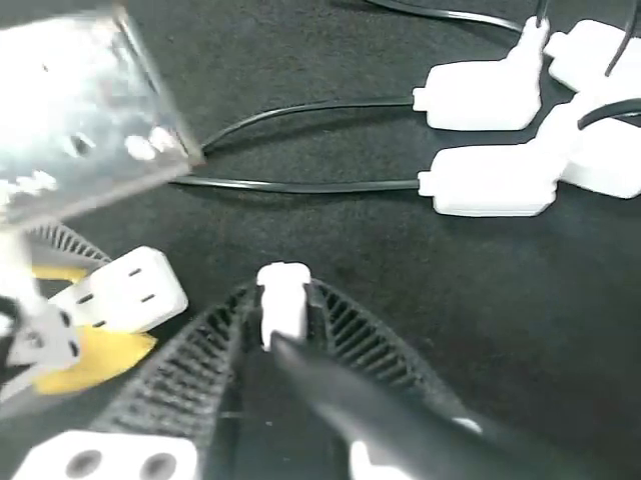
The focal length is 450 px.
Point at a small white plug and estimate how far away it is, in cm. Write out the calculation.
Pixel: (283, 280)
Edge pixels: (263, 307), (306, 303)
Span in pixels = sqrt((306 - 263)^2 + (307 - 303)^2) = 43 px
Physical span: about 1.2 cm
Distance = focal length * physical span / span in pixels = 450 * 1.2 / 43 = 12.6 cm
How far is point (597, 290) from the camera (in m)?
0.20
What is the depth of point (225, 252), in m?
0.22
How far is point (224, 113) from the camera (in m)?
0.24
